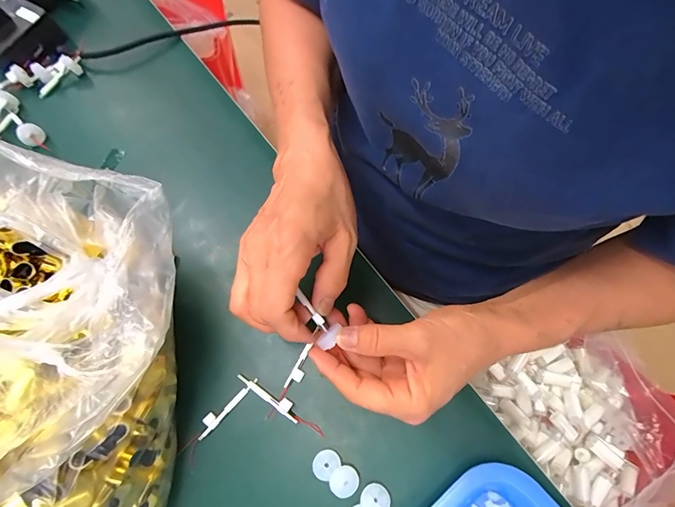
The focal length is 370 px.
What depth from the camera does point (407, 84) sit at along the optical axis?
23.0 centimetres

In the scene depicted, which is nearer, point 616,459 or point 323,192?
point 323,192

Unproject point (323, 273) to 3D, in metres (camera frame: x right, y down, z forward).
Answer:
(-0.009, 0.014, 0.251)

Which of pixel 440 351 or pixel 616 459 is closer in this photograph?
pixel 440 351

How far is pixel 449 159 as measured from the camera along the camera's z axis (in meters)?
0.239

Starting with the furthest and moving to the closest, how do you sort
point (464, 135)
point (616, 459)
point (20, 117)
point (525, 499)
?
point (616, 459)
point (20, 117)
point (525, 499)
point (464, 135)

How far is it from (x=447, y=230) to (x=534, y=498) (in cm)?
21.5

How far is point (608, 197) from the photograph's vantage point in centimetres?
19.8

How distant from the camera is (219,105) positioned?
409 mm

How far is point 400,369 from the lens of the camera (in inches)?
10.32

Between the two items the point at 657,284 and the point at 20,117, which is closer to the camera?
the point at 657,284

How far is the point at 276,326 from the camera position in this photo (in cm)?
23.0

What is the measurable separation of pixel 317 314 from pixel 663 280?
0.254 meters

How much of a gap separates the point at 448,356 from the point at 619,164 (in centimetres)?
13.8

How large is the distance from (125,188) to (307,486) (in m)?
0.247

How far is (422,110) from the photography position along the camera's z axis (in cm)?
23.2

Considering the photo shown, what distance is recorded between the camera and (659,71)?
0.511 ft

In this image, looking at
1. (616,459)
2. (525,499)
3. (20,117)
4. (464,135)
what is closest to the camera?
(464,135)

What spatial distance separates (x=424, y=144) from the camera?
24.7 centimetres

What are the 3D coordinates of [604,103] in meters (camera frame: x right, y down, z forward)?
(0.125, -0.070, 0.171)

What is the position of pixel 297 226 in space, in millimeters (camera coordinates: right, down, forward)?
(-24, -16, 229)

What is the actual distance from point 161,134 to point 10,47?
0.180 metres

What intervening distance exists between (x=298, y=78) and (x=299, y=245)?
0.153 meters
